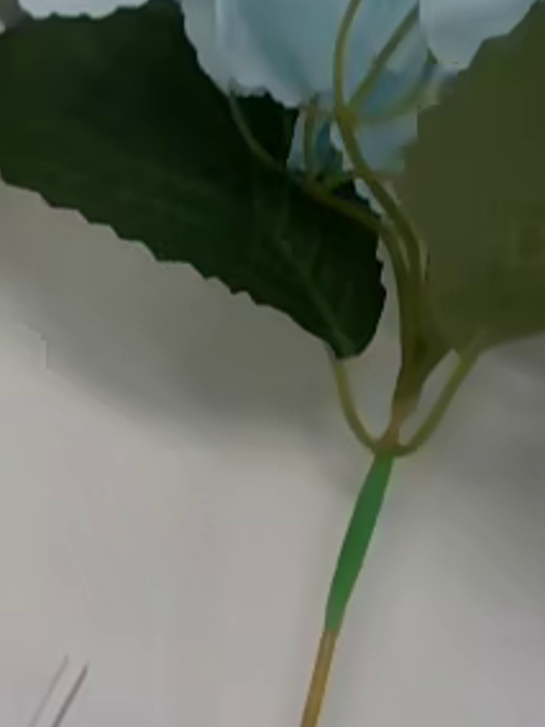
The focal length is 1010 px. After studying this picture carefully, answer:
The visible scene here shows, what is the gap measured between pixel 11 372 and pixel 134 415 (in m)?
0.029

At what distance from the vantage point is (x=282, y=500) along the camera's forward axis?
21.4 cm

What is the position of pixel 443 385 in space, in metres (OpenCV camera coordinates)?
(0.035, 0.004, 0.214)

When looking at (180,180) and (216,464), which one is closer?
(180,180)

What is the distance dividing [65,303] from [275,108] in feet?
0.209

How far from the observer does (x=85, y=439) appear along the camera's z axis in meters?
0.215

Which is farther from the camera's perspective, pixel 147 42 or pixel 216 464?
pixel 216 464

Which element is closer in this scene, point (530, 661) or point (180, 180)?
point (180, 180)

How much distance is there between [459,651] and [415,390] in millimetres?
54

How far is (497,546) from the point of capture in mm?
213

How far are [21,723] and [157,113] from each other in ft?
0.425

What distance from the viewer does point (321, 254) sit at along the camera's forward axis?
19.2 cm

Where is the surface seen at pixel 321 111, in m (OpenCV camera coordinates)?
(0.009, -0.047, 0.186)

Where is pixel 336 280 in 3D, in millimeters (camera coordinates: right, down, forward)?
(12, -16, 193)

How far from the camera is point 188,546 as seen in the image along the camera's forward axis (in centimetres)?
21.3

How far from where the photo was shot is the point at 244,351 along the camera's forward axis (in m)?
0.216

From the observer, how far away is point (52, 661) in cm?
21.2

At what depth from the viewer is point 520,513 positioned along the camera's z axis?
21.3cm

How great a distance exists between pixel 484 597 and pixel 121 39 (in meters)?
0.132

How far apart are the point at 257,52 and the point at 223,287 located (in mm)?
57

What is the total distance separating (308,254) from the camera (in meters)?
0.191
